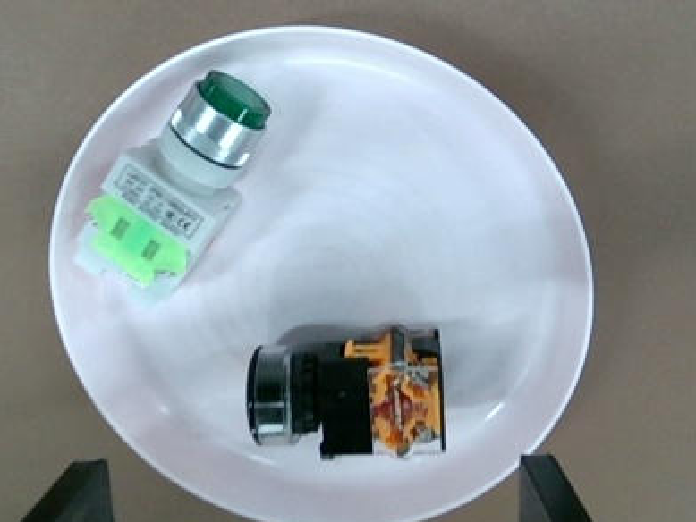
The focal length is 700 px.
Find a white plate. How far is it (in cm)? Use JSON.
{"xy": [405, 204], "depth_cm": 23.6}
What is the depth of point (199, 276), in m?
0.254
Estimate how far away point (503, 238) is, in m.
0.233
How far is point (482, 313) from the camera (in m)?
0.245
